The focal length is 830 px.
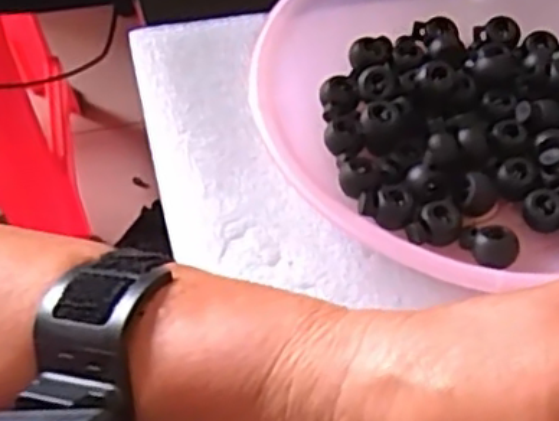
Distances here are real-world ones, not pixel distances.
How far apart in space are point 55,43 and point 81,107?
0.358 feet

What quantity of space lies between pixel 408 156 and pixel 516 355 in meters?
0.153

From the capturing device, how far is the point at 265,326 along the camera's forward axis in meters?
0.245

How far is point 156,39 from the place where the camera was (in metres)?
0.393

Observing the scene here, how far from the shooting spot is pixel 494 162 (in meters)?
0.341

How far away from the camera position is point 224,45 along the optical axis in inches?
15.47

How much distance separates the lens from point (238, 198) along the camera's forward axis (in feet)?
1.121

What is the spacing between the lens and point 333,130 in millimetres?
351

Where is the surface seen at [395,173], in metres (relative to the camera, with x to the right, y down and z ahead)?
(0.048, -0.015, 0.338)

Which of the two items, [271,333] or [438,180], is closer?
[271,333]

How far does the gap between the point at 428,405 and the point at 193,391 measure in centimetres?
7.4

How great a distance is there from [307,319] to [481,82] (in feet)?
0.565

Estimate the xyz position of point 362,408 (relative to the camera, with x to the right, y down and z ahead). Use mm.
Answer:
(22, 52, 219)

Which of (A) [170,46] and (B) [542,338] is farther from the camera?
(A) [170,46]

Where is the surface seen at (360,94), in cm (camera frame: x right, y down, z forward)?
(3.5, -5.0, 35.5)

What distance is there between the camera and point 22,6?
0.860 m

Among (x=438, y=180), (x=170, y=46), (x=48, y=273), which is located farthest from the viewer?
(x=170, y=46)

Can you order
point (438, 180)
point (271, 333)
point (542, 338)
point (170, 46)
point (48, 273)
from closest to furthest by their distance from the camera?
point (542, 338) → point (271, 333) → point (48, 273) → point (438, 180) → point (170, 46)

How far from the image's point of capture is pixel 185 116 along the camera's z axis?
36.7 centimetres

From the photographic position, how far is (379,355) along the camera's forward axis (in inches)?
8.73

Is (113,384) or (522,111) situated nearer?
(113,384)

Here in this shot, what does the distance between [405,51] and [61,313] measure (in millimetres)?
204

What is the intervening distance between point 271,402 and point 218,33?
213 mm
